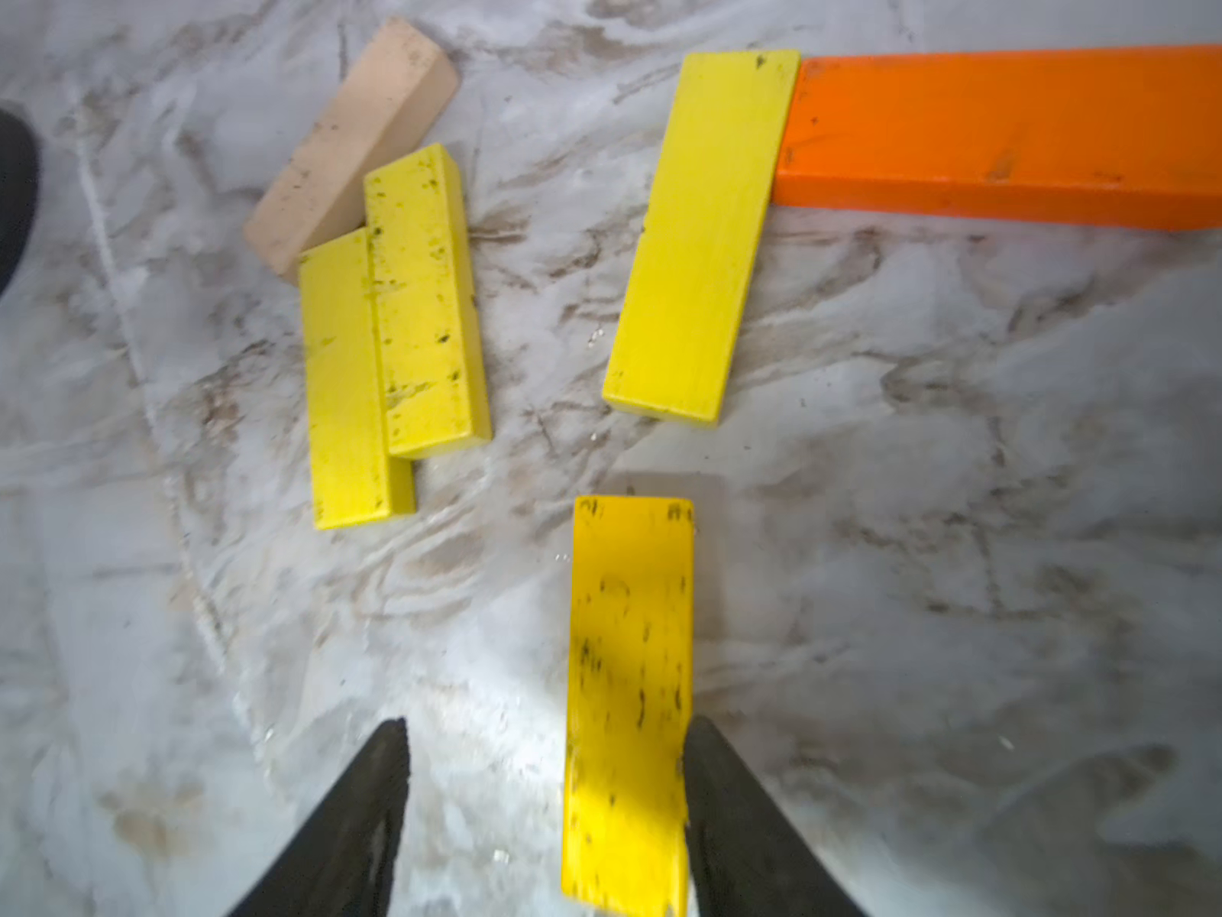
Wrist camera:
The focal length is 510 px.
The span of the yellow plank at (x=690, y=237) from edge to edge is 2.9 cm.
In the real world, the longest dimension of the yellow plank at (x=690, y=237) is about 9.0 cm.
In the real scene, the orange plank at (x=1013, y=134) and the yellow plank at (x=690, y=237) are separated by 6.9 cm, point to point.
